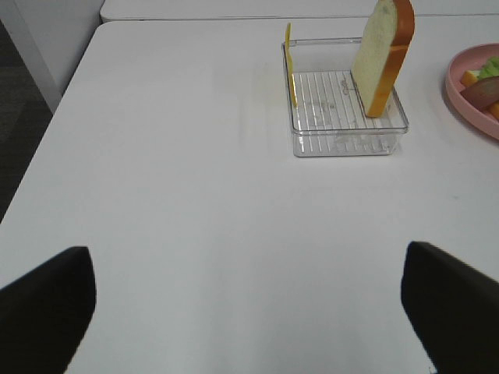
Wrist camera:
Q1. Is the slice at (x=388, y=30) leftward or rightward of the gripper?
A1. right

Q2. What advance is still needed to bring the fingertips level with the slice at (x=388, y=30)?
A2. about 37.3cm

